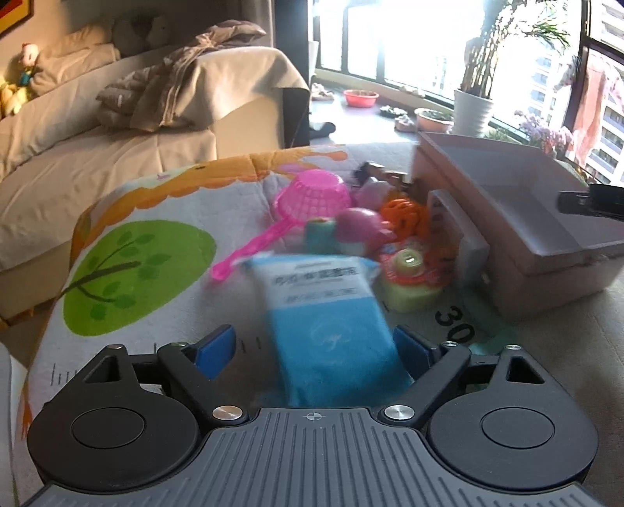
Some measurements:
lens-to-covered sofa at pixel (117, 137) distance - 28 inches.
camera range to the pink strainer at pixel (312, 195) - 10 inches.
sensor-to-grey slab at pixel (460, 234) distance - 8 inches.
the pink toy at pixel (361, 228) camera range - 8 inches.
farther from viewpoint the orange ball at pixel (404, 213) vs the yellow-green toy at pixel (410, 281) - The orange ball.
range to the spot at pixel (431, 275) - 8 inches.
